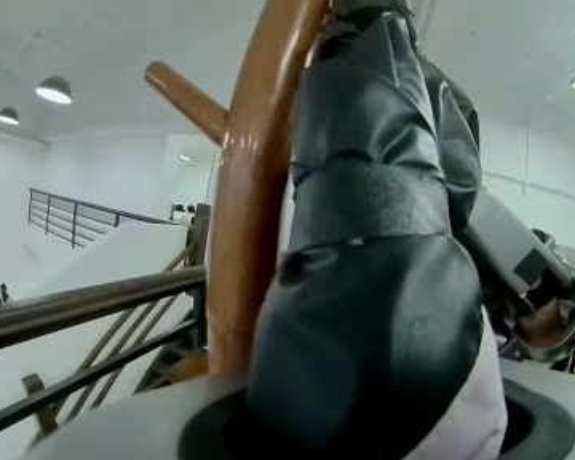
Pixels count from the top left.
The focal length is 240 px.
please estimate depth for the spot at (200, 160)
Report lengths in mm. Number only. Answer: 4349
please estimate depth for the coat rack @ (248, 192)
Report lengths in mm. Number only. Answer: 118
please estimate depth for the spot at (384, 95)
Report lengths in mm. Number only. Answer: 76
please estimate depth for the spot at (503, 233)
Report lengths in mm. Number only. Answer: 90
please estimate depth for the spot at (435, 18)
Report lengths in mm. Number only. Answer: 1557
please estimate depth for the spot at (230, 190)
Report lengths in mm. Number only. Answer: 122
